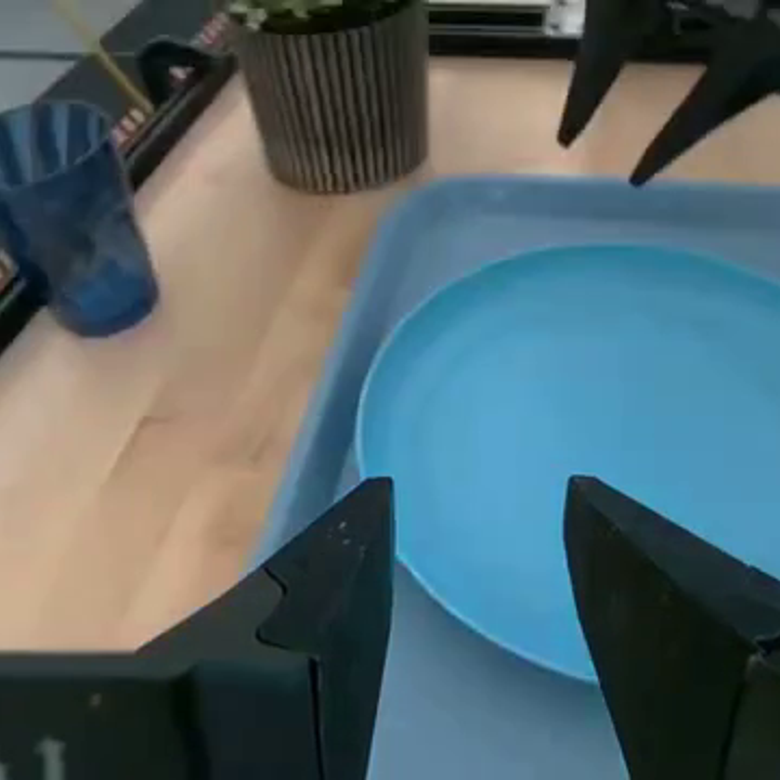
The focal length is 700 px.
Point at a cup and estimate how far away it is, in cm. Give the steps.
Location: (72, 256)
Opposite edges: (12, 109), (85, 333)
Apparent size = √((85 − 12)² + (333 − 109)²) = 236 px
Physical size ≈ 12.8 cm
Depth = focal length × physical size ÷ apparent size = 700 × 12.8 ÷ 236 = 38.0 cm
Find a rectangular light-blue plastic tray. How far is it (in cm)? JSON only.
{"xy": [482, 716], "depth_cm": 26.9}
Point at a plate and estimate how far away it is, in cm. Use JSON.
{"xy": [625, 365], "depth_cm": 37.5}
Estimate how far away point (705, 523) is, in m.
0.311
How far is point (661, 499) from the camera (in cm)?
32.0
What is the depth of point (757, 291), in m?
0.391
